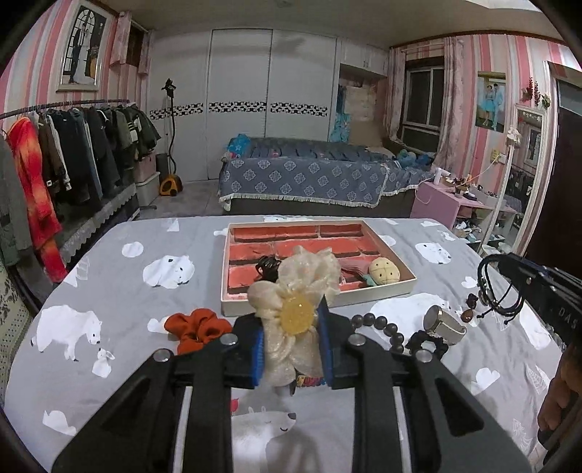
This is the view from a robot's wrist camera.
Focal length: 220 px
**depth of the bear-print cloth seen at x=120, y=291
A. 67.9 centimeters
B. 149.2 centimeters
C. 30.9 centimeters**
C. 30.9 centimeters

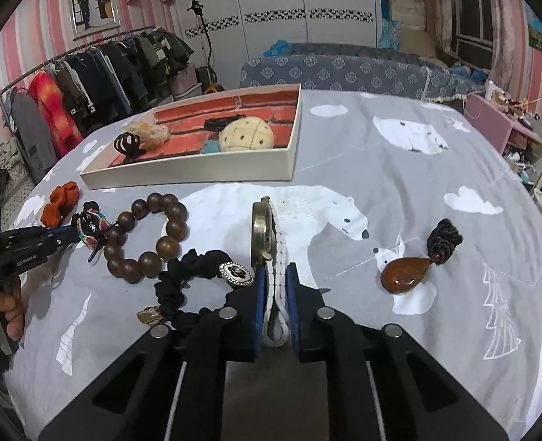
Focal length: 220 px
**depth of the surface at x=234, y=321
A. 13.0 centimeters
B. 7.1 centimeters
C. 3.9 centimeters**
B. 7.1 centimeters

